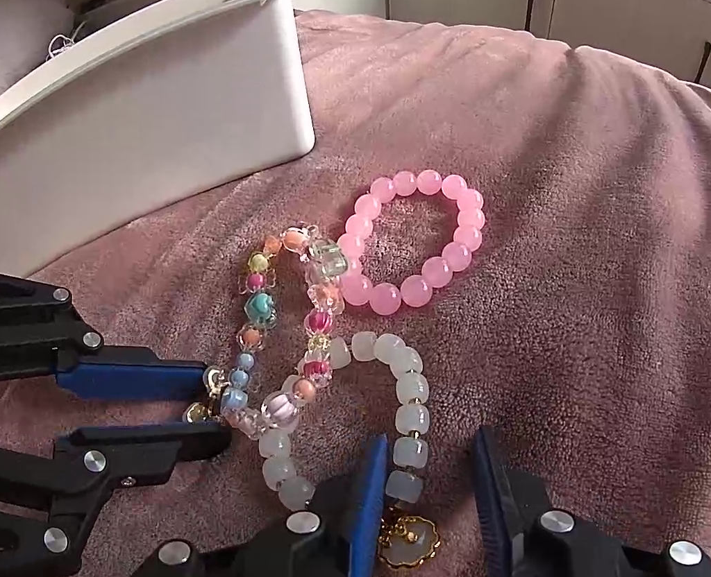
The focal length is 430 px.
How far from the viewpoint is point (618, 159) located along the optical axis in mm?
185

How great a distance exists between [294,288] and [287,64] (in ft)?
0.367

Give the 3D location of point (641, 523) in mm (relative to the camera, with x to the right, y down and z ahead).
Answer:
(77, 65, 85)

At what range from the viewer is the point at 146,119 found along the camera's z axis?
0.604 feet

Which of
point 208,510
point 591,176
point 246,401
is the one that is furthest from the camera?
point 591,176

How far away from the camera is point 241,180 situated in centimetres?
22.9

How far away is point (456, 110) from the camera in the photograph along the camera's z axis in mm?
234

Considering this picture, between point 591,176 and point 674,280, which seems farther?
point 591,176

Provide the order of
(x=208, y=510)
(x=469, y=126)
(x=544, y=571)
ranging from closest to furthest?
(x=544, y=571) → (x=208, y=510) → (x=469, y=126)

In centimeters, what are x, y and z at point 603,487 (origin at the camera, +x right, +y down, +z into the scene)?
(6.8, 5.6, 9.5)

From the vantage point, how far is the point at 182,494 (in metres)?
0.121

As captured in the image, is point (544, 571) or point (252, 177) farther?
point (252, 177)

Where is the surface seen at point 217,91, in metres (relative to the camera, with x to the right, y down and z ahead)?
(-0.070, -0.097, 0.187)

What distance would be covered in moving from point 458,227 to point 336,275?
58 millimetres

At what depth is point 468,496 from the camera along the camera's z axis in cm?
10.5

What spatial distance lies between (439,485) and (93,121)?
0.218 metres

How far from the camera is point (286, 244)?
7.12 inches

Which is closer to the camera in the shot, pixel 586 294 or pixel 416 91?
pixel 586 294

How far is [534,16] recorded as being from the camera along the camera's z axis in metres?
0.666

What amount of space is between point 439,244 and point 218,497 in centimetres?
13.0

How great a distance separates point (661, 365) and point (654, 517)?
2.00 inches

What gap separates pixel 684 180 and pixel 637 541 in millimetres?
176

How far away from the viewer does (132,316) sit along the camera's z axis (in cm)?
17.3
